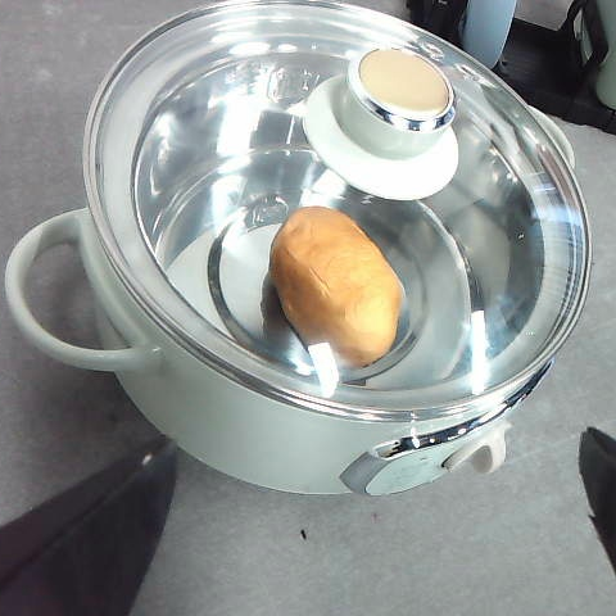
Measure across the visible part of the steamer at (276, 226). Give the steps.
Actual size ~ 22.7 cm
Edge pixels: (86, 125), (547, 370)
Apparent size = sqrt((547 - 86)**2 + (370 - 125)**2) = 522 px
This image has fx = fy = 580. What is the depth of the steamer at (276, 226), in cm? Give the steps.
Distance = focal length * actual size / apparent size = 580 * 22.7 / 522 = 25.2 cm
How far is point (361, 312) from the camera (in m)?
0.292
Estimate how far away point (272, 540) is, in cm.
32.2
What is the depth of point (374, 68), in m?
0.233
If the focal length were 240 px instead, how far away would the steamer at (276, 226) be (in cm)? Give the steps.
Distance = focal length * actual size / apparent size = 240 * 22.7 / 522 = 10.4 cm
